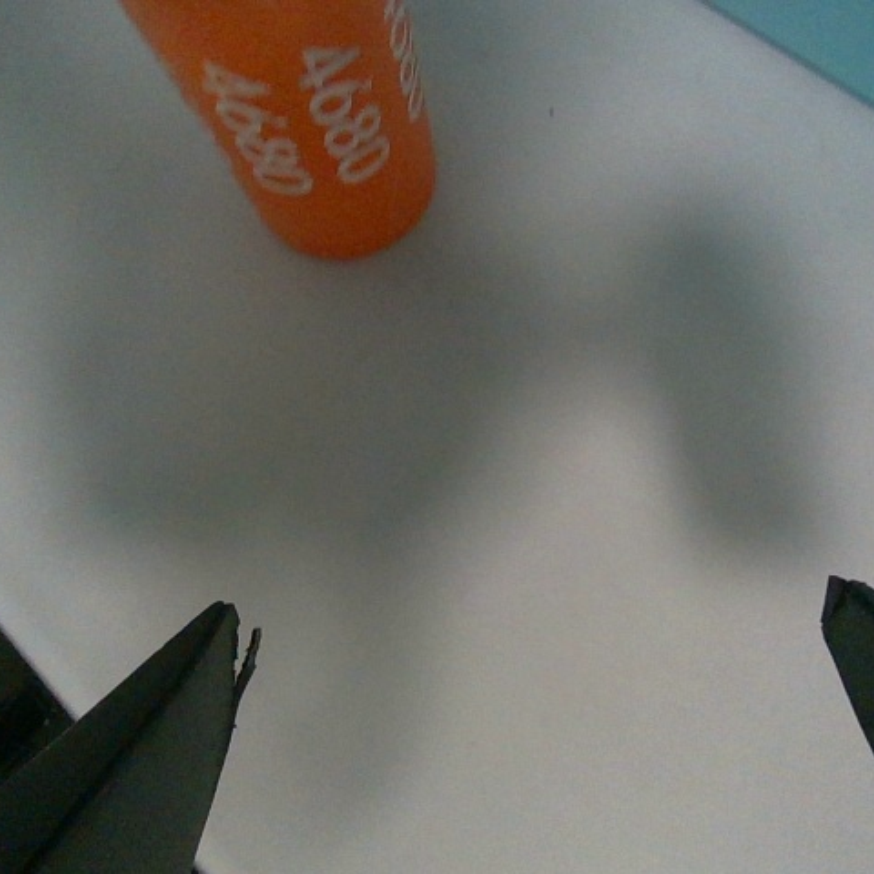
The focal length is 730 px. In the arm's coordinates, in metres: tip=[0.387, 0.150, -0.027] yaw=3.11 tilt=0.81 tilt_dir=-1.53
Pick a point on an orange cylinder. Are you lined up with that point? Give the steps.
Orange cylinder: pixel (306, 86)
Going straight down, the gripper lands at: (499, 627)
Error right in the image ≈ -0.033 m
Error up in the image ≈ 0.087 m
Image right, in the arm's axes = (cos(yaw), sin(yaw)) = (cos(3.11), sin(3.11)) = (-1.000, 0.032)
Image up, in the arm's axes = (-sin(yaw), cos(yaw)) = (-0.032, -1.000)
Move = error right · image right + error up · image up = -0.033 · (-1.000, 0.032) + 0.087 · (-0.032, -1.000) = (0.030, -0.088) m
New position = tip + move = (0.387, 0.150) + (0.030, -0.088) = (0.417, 0.062) m
Distance to move = √(0.030² + (-0.088)²) = 0.093 m
Lined up (within 0.02 m)? 0.093 ≥ 0.02, so no
